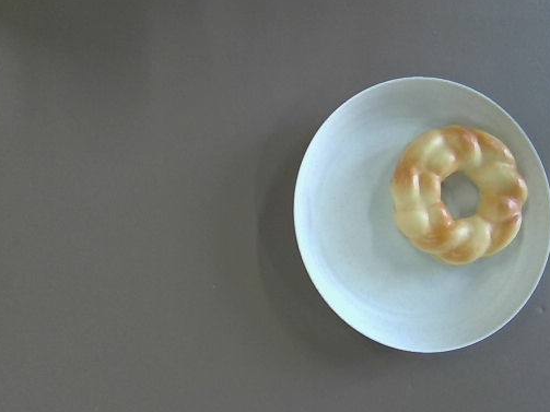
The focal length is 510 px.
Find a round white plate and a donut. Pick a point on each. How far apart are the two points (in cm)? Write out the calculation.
Round white plate: at (414, 303), depth ≈ 39.0 cm
Donut: at (454, 149), depth ≈ 38.6 cm
Gap across the image ≈ 12.1 cm
Depth gap = 39.0 − 38.6 = 0.4 cm
Total distance = √(gap across the image² + depth gap²) = √(12.1² + 0.4²) = 12.1 cm
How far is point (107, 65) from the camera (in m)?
0.40
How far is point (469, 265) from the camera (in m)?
0.40
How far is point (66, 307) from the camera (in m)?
0.38
